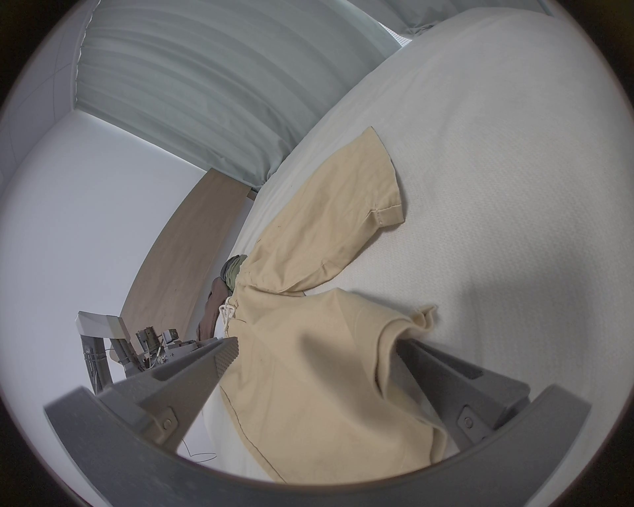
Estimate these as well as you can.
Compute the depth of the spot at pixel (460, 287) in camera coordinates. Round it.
7 centimeters.
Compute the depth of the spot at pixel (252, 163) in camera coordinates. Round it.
119 centimeters.
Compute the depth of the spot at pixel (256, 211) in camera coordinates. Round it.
90 centimeters.
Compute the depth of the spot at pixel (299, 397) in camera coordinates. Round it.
13 centimeters.
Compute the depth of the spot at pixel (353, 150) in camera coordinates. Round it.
25 centimeters.
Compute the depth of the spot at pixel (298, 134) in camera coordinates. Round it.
98 centimeters.
